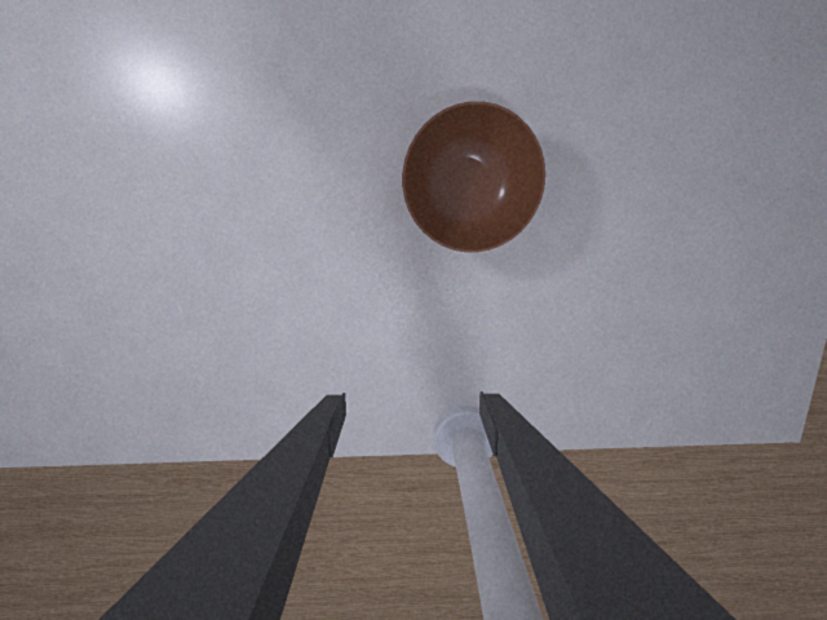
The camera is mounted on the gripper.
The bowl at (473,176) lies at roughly 48.4 centimetres from the camera.
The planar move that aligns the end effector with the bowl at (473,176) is 7.5 centimetres to the right and 11.9 centimetres up.
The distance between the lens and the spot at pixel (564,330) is 54.1 centimetres.
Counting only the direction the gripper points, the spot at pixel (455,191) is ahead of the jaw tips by 35.6 centimetres.
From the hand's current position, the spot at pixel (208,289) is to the left.
